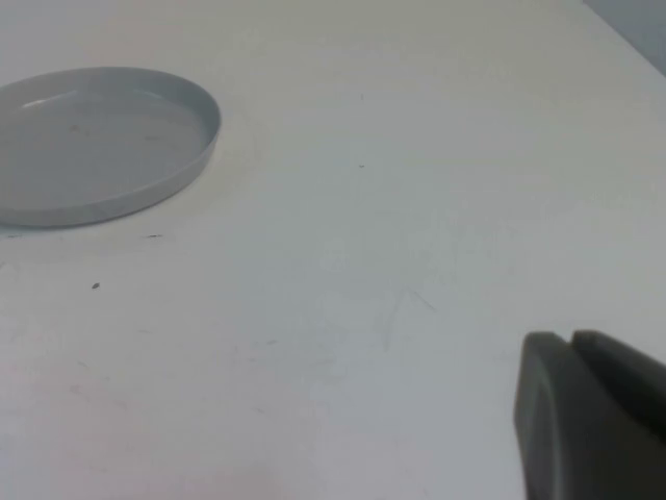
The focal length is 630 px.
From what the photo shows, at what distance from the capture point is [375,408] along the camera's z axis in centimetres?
29.1

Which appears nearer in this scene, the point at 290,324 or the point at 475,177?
the point at 290,324

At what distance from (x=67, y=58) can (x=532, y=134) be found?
1.274ft

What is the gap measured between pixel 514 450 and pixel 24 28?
0.562m

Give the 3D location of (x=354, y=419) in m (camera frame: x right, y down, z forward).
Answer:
(0.011, 0.070, 0.286)

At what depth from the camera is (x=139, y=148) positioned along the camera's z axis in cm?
44.1

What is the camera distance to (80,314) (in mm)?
328

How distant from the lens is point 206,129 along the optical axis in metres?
0.458

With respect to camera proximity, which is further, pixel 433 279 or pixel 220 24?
pixel 220 24

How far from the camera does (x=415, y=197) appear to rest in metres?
0.411

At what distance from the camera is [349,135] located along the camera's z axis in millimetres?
465

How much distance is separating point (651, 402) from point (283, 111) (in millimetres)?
428

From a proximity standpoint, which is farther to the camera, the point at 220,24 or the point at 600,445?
the point at 220,24

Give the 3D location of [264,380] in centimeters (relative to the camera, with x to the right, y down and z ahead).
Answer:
(-3.1, 5.6, 30.0)

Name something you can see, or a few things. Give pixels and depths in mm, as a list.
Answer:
- grey plate (99,141): 446 mm

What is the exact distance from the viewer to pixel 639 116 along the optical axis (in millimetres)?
499

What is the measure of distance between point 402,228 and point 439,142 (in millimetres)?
107

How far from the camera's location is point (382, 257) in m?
0.367
